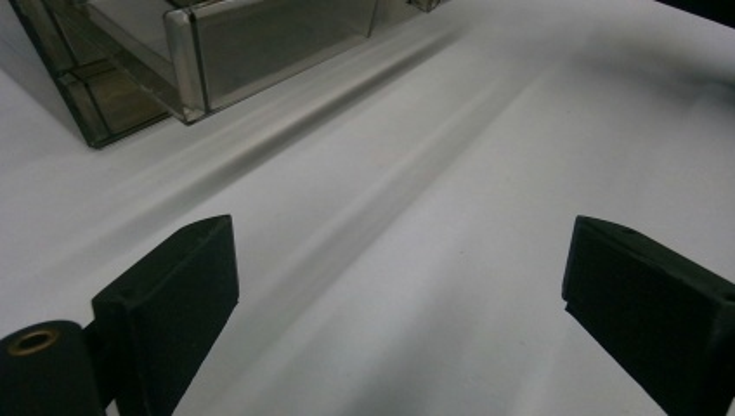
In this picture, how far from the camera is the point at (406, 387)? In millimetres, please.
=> roughly 130 millimetres
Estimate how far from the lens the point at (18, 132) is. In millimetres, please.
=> roughly 173 millimetres
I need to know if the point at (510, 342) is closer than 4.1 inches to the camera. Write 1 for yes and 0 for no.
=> 0
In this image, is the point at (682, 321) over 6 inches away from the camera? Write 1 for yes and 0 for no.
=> 0
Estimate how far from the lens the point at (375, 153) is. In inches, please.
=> roughly 8.0 inches
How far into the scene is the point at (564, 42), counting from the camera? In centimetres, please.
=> roughly 33.2 centimetres
